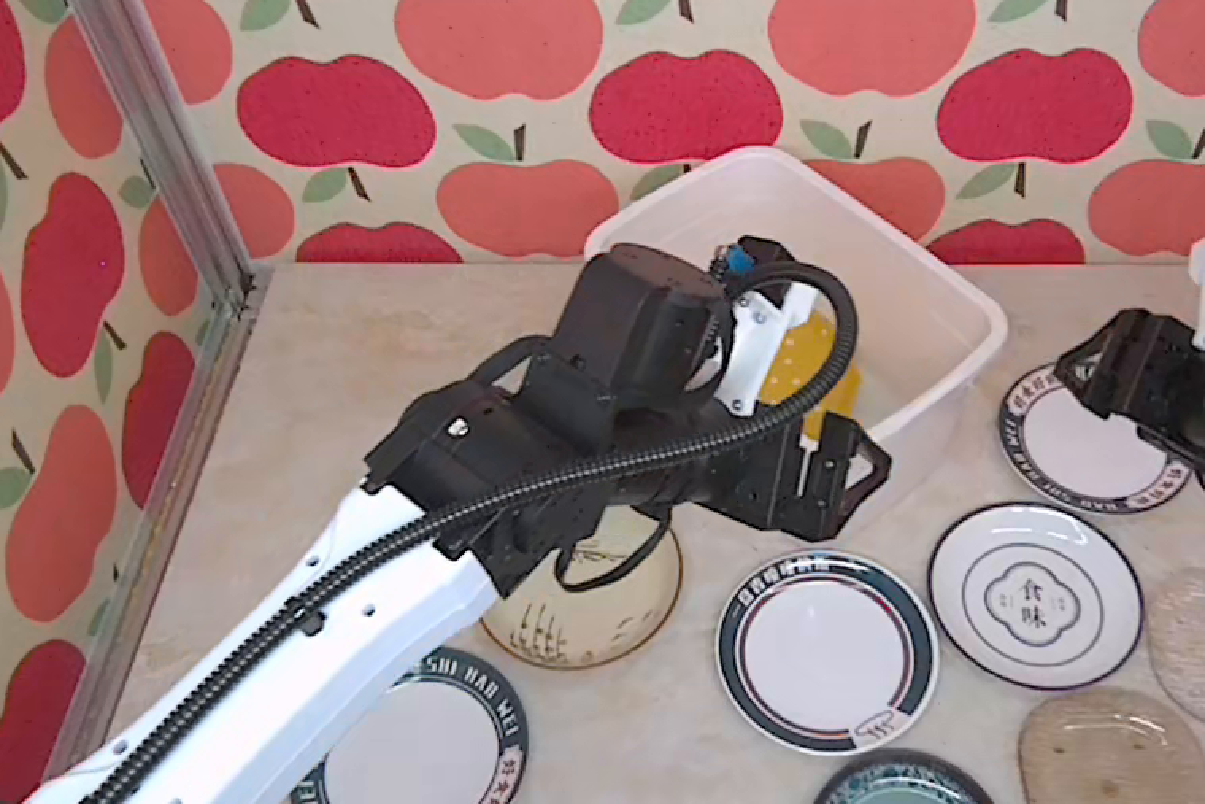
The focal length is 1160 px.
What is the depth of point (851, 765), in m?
0.892
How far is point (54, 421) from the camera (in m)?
0.956
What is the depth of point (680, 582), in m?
0.973
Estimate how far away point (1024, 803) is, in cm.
86.6
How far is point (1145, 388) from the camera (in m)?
0.668
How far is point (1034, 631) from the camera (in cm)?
97.0
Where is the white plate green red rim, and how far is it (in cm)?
(824, 652), 95.5 cm
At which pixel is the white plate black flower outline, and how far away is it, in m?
(1042, 596), 0.987 m
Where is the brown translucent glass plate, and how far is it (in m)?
(1124, 784), 0.889 m
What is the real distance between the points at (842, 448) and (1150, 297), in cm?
73.4
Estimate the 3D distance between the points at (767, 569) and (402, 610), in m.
0.568
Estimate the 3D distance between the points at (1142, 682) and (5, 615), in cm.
90.1
